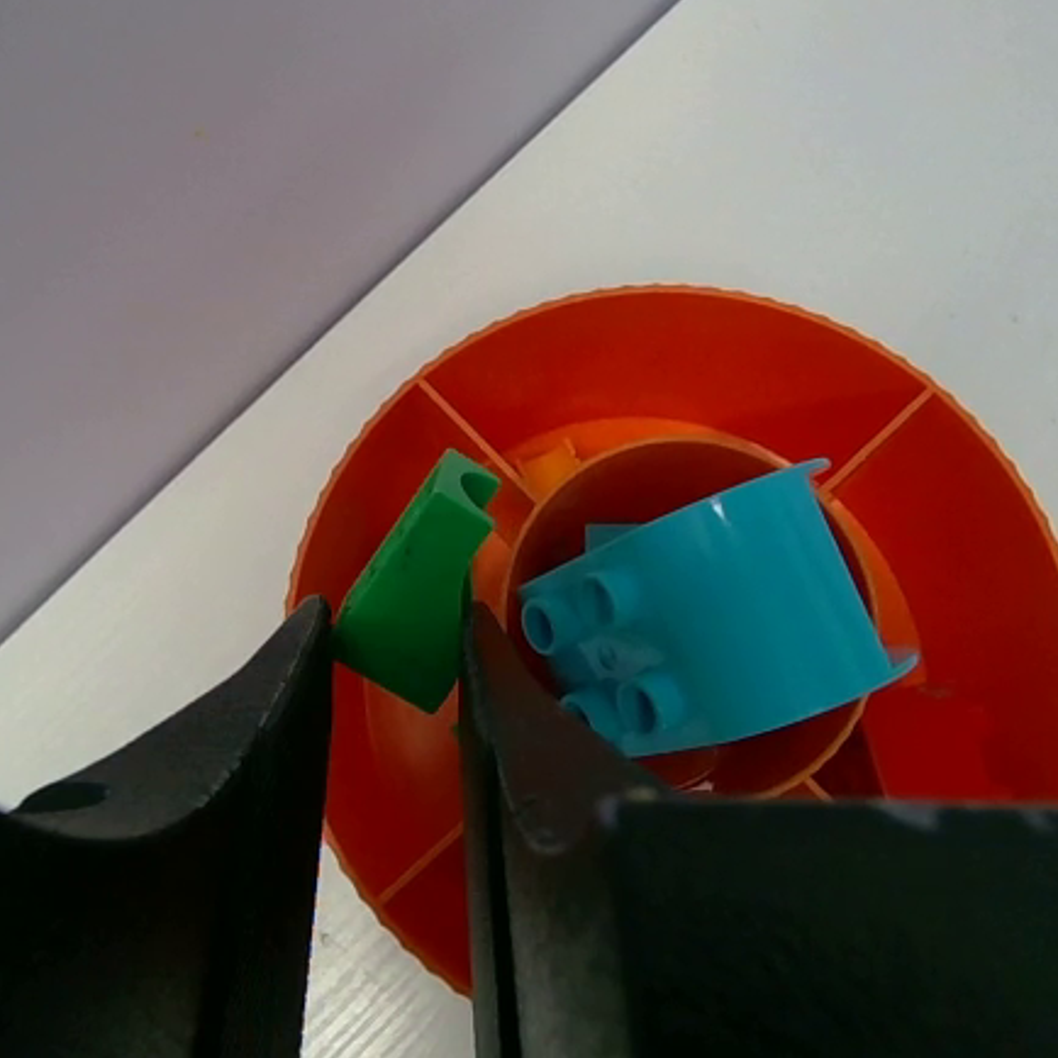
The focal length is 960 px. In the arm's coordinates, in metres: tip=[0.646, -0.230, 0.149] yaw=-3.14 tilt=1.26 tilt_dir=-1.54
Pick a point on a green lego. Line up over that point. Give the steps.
Green lego: pixel (398, 625)
Going straight down, the gripper lands at: (397, 616)
Offset right in the picture ~ 0.002 m
Offset up in the picture ~ -0.004 m
Picture right, in the arm's axes = (cos(yaw), sin(yaw)) = (cos(-3.14), sin(-3.14)) = (-1.000, -0.002)
Picture up, in the arm's axes = (-sin(yaw), cos(yaw)) = (0.002, -1.000)
Move = offset right * picture right + offset up * picture up = 0.002 * (-1.000, -0.002) + (-0.004) * (0.002, -1.000) = (-0.002, 0.004) m
New position = tip + move = (0.646, -0.230) + (-0.002, 0.004) = (0.644, -0.226) m
Distance to move = sqrt((-0.002)**2 + 0.004**2) = 0.004 m
Already lined up (within 0.02 m)? 0.004 < 0.02, so yes
